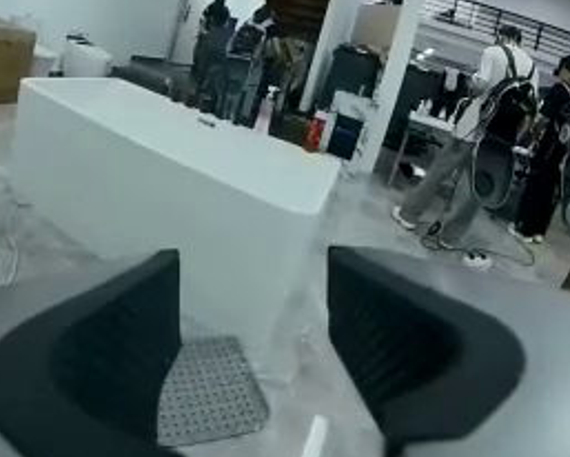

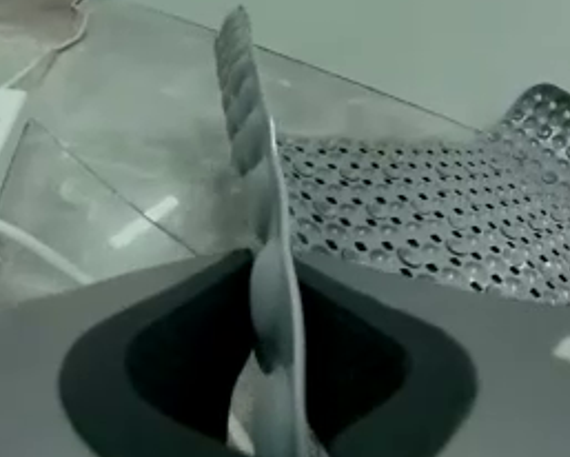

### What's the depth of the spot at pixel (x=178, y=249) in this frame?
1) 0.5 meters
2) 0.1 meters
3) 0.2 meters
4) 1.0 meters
3

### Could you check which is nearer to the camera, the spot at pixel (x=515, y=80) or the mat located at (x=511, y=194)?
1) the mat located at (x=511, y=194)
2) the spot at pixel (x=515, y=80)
1

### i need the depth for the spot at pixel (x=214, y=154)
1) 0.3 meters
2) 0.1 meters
1

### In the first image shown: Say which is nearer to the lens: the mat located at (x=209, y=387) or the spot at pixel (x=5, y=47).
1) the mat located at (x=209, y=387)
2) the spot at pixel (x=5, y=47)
1

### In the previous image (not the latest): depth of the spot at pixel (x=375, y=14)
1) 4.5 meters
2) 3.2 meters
1

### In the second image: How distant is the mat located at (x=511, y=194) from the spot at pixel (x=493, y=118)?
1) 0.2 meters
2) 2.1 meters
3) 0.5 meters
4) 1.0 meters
1

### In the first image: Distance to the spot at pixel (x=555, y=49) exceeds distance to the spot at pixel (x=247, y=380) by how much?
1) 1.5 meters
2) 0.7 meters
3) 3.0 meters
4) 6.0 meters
4

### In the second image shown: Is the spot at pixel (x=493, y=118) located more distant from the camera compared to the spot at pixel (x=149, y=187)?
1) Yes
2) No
1

